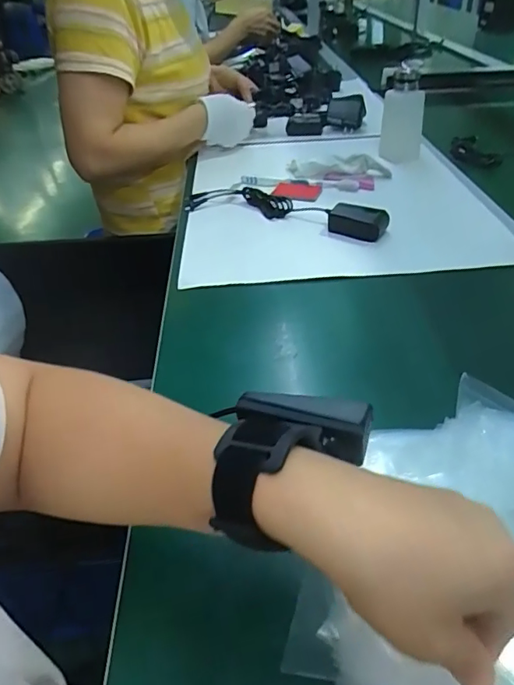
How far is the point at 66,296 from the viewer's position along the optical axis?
914mm

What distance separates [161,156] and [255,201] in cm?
22.8

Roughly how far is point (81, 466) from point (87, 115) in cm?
62.1

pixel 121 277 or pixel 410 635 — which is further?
pixel 121 277

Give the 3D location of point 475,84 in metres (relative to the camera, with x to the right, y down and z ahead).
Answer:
(0.571, -0.674, 1.298)

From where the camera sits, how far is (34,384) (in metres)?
0.28

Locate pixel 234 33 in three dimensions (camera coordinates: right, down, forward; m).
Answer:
(-0.066, -0.903, 1.470)

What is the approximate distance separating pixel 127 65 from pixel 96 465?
26.36 inches

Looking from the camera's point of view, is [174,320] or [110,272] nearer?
[174,320]

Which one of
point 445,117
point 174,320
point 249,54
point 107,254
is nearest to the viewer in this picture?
point 174,320

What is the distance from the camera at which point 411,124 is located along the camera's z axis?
844 mm

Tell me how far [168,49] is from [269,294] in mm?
469

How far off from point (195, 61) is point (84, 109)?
21.7 cm

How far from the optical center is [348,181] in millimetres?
775

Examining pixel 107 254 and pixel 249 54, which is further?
pixel 249 54

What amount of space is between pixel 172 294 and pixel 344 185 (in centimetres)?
36.3

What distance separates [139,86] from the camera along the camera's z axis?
80.3 cm

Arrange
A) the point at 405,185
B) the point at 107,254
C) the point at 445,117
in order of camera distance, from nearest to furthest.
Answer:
the point at 405,185, the point at 107,254, the point at 445,117

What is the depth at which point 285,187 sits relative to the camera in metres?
0.77

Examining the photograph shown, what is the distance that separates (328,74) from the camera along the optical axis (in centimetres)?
131.1

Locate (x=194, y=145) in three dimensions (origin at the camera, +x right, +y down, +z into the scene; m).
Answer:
(-0.112, -0.354, 0.908)

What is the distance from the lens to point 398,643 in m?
0.19

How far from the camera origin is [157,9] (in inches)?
31.23
